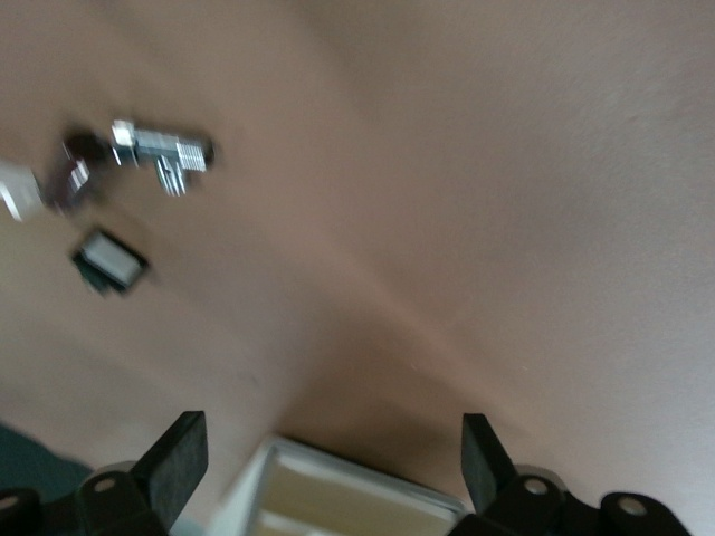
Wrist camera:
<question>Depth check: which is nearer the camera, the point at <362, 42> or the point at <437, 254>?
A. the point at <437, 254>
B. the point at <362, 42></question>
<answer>B</answer>
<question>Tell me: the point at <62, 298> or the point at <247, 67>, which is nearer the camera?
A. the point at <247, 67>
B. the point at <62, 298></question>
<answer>A</answer>
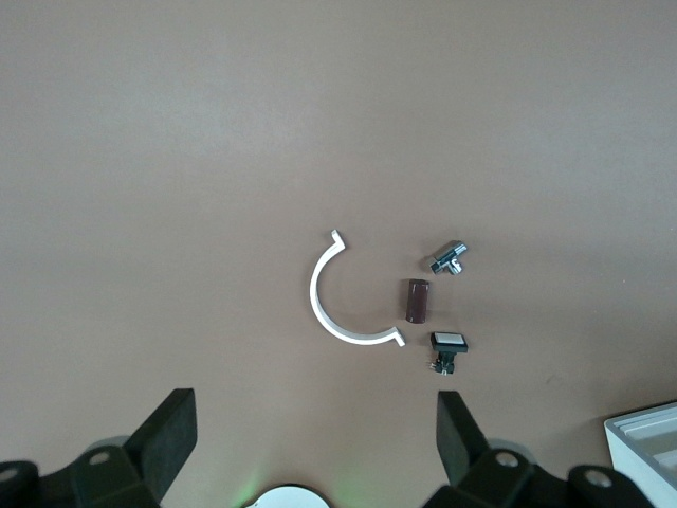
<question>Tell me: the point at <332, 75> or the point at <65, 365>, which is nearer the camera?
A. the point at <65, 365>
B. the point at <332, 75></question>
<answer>B</answer>
